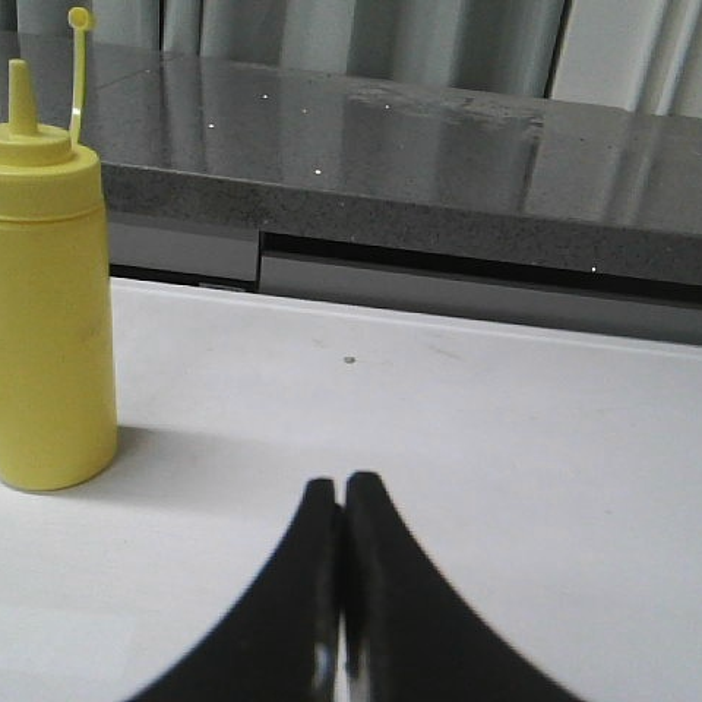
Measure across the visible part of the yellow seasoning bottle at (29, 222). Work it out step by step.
True span ~ 19.7 cm
Endpoints: (17, 60), (49, 489)
Span in pixels = sqrt((49 - 17)**2 + (489 - 60)**2) = 430 px
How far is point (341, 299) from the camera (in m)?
0.602
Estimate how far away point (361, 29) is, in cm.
108.2
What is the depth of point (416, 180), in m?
0.597
